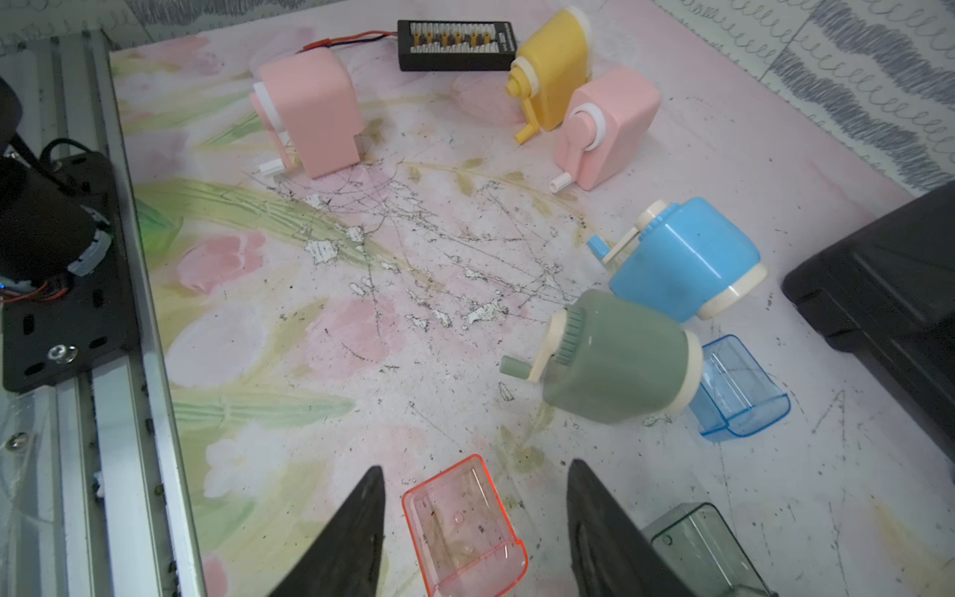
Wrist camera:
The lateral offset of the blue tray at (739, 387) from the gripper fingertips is 202 mm to the right.
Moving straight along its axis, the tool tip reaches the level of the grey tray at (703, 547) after 61 mm.
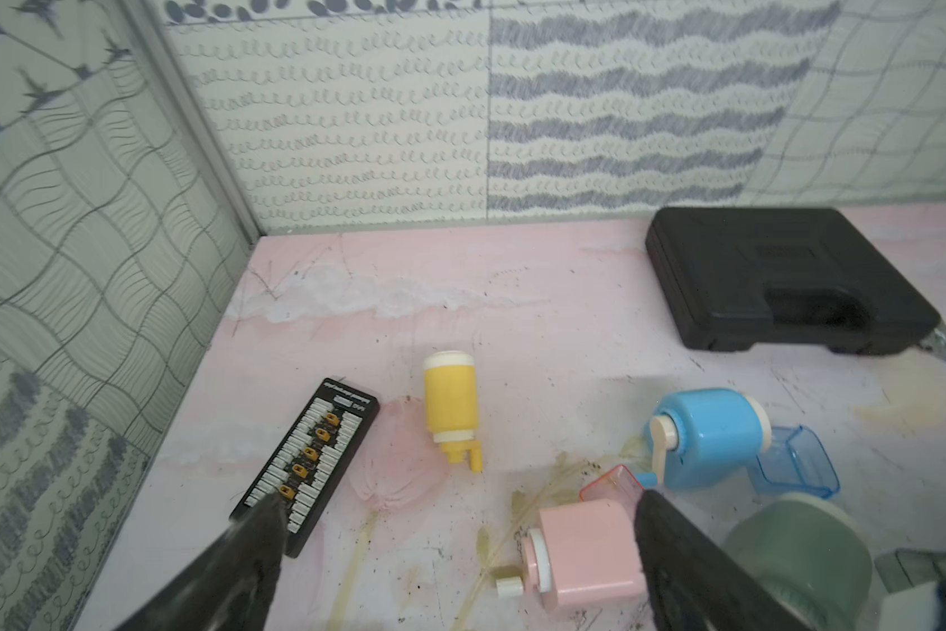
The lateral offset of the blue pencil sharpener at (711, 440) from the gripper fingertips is 193 mm to the right.
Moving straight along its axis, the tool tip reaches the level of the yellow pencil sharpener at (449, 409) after 181 mm.
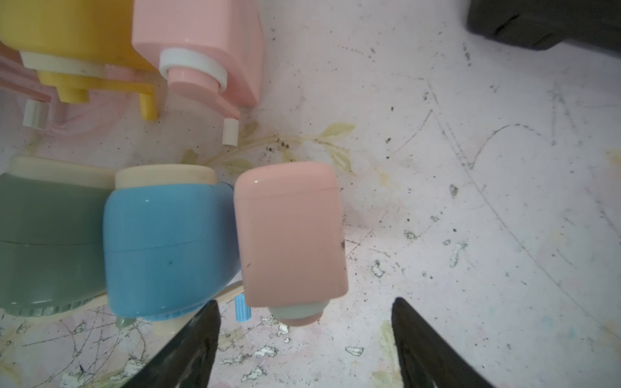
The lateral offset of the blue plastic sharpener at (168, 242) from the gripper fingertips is 63 mm to the left.
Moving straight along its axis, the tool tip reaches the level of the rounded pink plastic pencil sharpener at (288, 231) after 19 mm.
